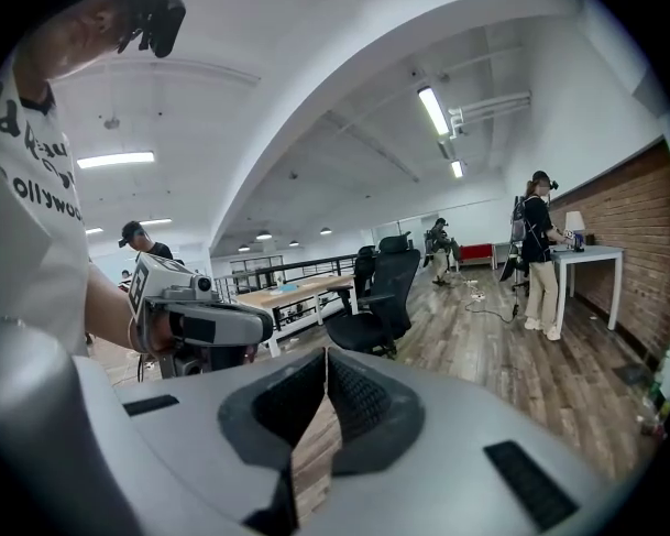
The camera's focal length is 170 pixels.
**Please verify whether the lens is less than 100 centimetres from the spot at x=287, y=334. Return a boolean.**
False

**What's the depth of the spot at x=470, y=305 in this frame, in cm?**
213.7 centimetres.

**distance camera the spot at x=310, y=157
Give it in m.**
3.301 metres.

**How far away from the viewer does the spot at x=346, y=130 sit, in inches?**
102.1 inches.

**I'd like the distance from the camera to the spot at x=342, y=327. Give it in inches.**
49.7 inches.

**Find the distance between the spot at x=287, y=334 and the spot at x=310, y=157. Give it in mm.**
3568 millimetres.

